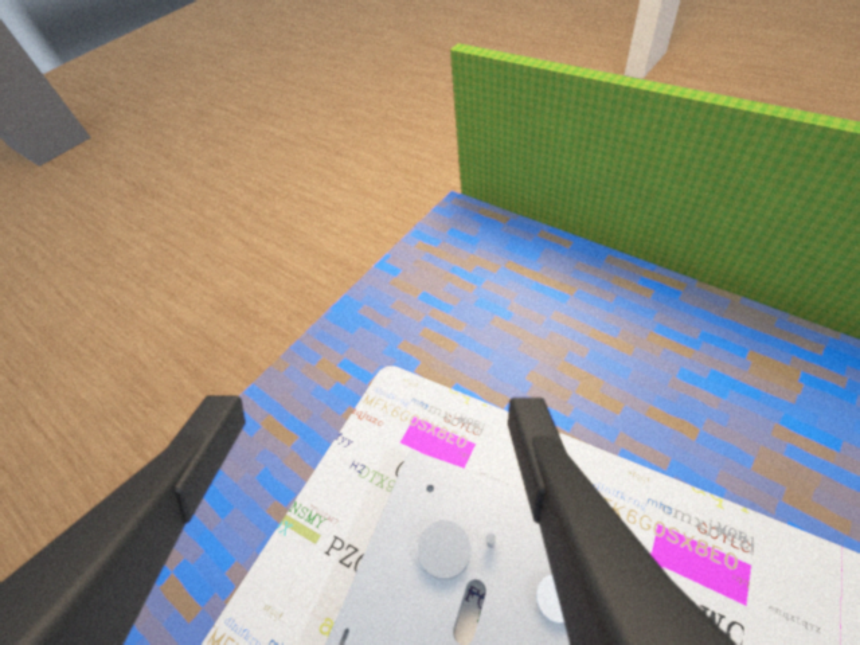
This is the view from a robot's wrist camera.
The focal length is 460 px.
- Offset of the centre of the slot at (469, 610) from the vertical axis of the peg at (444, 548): 0.05 m
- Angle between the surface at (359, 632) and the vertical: 90°
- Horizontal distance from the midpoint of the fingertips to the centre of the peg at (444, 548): 0.04 m
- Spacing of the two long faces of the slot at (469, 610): 0.02 m
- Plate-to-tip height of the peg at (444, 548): 0.01 m
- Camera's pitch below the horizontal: 52°
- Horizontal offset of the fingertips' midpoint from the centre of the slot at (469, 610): 0.01 m
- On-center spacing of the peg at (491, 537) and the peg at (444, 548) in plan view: 0.04 m
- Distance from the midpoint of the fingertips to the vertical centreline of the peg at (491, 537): 0.05 m
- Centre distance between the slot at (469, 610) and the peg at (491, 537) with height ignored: 0.06 m
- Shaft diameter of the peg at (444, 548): 0.05 m
